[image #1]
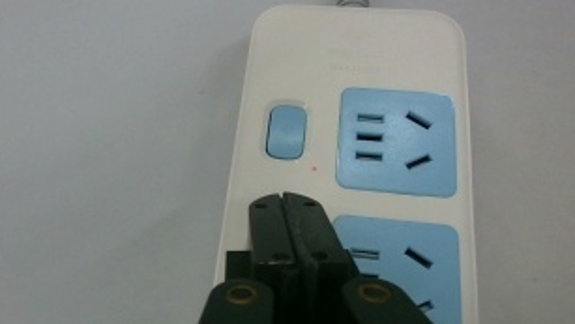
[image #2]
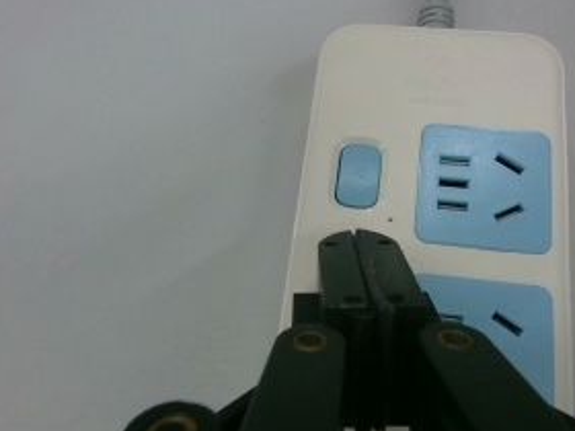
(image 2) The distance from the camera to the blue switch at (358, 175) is 12 cm.
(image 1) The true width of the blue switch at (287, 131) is 1 cm.
